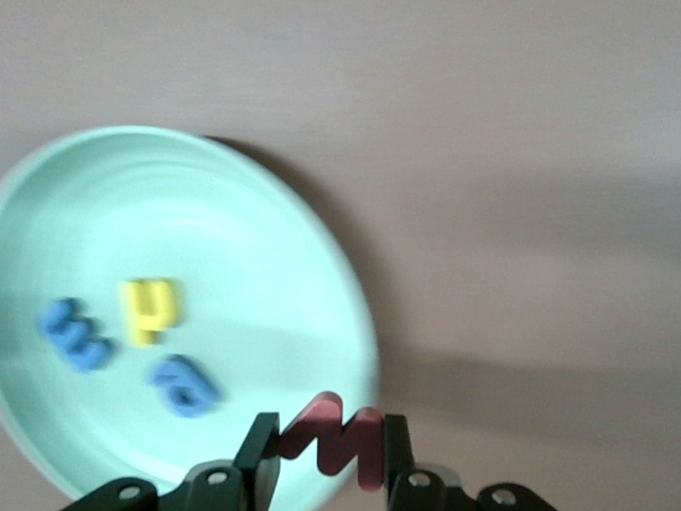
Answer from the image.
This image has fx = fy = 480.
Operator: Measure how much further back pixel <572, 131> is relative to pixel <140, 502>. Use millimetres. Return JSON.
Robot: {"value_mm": 78}
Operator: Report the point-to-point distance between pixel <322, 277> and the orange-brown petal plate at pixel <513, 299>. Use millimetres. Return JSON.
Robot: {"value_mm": null}
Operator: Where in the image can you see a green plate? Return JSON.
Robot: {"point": [34, 220]}
